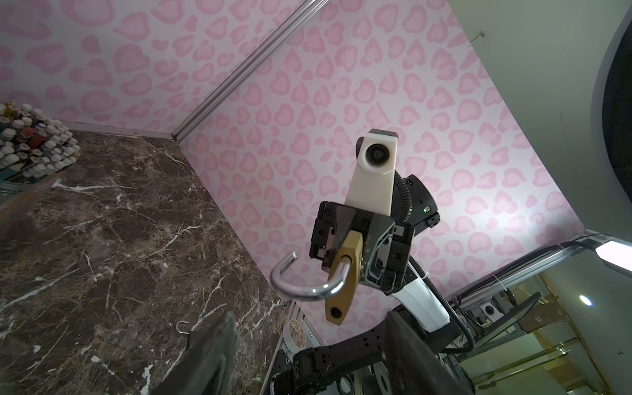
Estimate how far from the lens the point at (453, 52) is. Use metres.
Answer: The point at (453, 52) is at a depth of 0.665 m.
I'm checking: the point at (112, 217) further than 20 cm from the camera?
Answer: yes
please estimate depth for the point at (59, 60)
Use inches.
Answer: From the viewpoint of this photo, the point at (59, 60) is 15.7 in away.
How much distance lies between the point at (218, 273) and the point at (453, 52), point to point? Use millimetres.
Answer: The distance from the point at (218, 273) to the point at (453, 52) is 919 mm.
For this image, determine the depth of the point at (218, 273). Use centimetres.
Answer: The estimated depth of the point at (218, 273) from the camera is 61.9 cm.
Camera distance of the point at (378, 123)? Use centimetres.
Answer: The distance from the camera to the point at (378, 123) is 72.9 cm.
